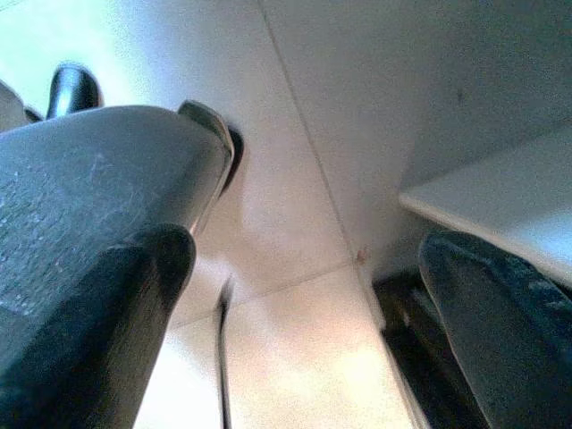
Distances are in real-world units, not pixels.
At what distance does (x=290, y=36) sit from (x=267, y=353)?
558 millimetres

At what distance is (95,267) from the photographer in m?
0.068

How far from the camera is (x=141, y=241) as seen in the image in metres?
0.078

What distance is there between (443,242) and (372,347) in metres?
0.670

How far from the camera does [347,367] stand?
27.74 inches

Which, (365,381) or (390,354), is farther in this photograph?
(365,381)

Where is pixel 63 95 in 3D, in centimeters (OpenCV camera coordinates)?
(-34.0, -17.6, 54.9)

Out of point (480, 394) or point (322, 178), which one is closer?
point (480, 394)

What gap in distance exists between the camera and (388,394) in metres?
0.720

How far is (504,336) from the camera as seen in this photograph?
6.8 centimetres

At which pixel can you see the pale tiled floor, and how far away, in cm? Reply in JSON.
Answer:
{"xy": [313, 106], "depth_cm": 58.2}

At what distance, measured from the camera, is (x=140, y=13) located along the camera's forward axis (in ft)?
1.761

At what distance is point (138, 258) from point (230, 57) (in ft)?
1.800

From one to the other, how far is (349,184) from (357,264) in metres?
0.150

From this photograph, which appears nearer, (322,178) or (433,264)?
(433,264)

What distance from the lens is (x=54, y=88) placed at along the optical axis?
1.810 ft

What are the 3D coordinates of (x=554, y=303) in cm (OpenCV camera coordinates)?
(4.6, 1.6, 6.2)

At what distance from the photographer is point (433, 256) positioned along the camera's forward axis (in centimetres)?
9.4
